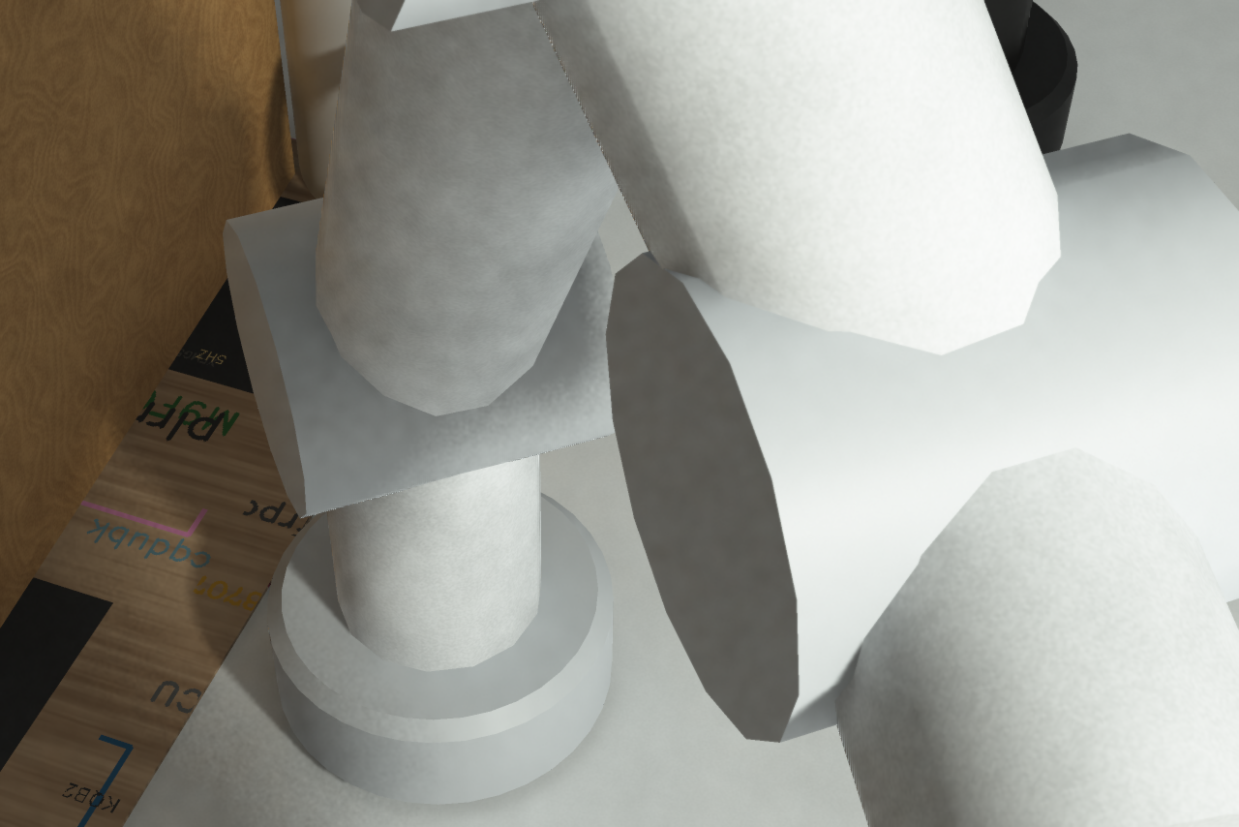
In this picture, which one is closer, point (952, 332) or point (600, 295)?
point (952, 332)

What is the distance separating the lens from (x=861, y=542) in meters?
0.258

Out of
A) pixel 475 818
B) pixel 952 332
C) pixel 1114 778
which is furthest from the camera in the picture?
pixel 475 818

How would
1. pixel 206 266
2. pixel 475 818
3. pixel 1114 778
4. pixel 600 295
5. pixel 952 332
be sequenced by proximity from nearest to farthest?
pixel 1114 778, pixel 952 332, pixel 600 295, pixel 475 818, pixel 206 266

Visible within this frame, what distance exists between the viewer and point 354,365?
0.442 metres

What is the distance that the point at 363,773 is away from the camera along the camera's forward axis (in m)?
0.537

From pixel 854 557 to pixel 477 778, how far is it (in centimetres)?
29.3

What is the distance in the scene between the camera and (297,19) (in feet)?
2.122

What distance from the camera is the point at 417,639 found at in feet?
1.711

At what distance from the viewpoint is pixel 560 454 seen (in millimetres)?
627

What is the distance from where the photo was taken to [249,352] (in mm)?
490

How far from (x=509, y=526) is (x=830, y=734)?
11.5 cm

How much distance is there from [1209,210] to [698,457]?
0.241 ft

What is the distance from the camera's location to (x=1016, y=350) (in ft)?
0.870

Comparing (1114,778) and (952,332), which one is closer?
(1114,778)

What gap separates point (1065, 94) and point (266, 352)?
13.24 inches

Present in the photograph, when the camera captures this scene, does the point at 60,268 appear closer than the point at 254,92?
Yes

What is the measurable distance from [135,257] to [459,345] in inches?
8.90

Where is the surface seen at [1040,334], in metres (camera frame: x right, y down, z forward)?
(0.052, -0.010, 0.266)

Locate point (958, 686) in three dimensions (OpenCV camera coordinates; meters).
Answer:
(0.040, 0.032, 0.252)

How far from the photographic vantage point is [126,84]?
0.575 m

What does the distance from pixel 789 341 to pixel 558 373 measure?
0.201m

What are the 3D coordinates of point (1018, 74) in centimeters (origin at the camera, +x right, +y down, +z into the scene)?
(12.9, -11.0, 69.7)
